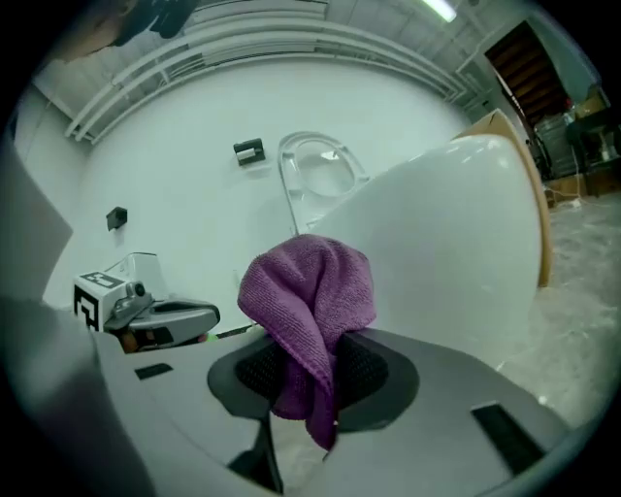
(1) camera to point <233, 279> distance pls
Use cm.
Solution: It's roughly 74.2 centimetres from the lens.
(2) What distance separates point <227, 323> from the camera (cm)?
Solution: Its depth is about 71.4 centimetres.
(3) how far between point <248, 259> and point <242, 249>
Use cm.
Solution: About 6.6 centimetres.
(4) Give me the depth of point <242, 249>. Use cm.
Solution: Depth: 75.9 centimetres.
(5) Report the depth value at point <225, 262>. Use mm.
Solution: Roughly 741 millimetres from the viewpoint.
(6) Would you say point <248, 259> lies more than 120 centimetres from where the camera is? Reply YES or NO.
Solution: NO
